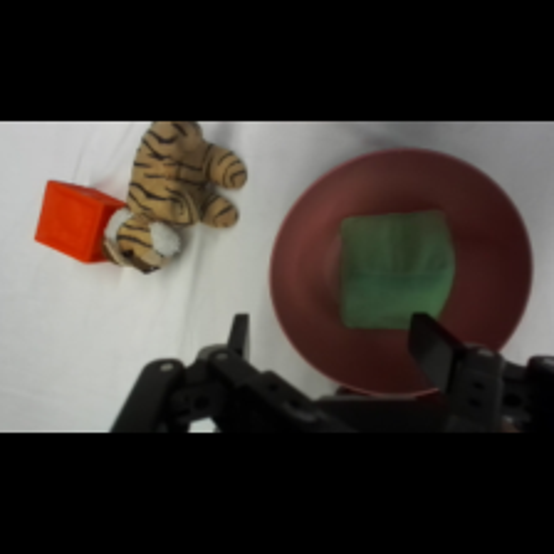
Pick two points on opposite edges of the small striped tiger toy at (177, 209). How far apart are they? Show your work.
Actual size ≈ 12.1 cm
Opposite edges: (153, 270), (204, 141)
Apparent size = √((204 − 153)² + (270 − 141)²) = 139 px
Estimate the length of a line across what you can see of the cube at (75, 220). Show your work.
Actual size ≈ 5.6 cm
Opposite edges: (44, 209), (102, 231)
Apparent size = √((102 − 44)² + (231 − 209)²) = 62 px
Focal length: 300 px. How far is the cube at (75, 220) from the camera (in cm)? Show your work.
Depth = focal length × actual size ÷ apparent size = 300 × 5.6 ÷ 62 = 27.1 cm
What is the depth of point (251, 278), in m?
0.292
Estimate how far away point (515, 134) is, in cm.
24.1
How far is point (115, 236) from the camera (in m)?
0.249
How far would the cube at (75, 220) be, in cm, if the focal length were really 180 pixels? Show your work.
Depth = focal length × actual size ÷ apparent size = 180 × 5.6 ÷ 62 = 16.3 cm
